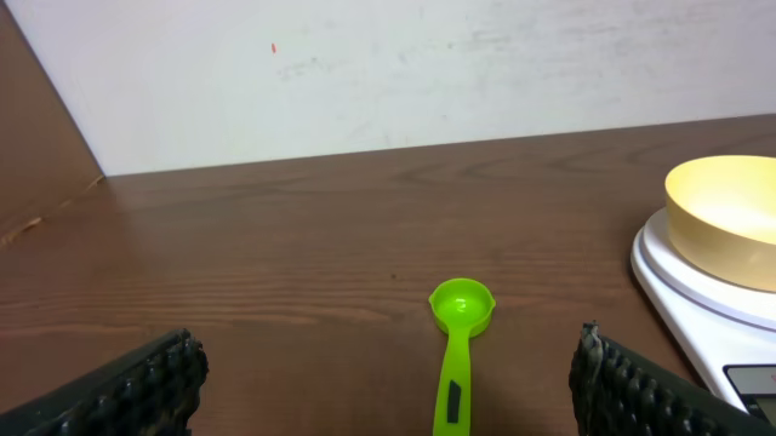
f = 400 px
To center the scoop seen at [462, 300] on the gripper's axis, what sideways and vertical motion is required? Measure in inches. right 2.2 in, down 4.7 in
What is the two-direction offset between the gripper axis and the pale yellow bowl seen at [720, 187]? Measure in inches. right 10.1 in, down 1.6 in
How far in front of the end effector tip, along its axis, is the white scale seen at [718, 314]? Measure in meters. approx. 0.128 m
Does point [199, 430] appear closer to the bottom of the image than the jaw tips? yes
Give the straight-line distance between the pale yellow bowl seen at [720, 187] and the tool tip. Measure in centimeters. approx. 33.7 cm
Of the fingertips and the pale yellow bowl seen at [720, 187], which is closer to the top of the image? the pale yellow bowl seen at [720, 187]
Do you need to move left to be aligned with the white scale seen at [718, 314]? no
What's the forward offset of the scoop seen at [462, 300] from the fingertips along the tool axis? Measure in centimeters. approx. 17.4 cm
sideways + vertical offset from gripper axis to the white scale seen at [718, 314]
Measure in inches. right 8.3 in, down 3.7 in
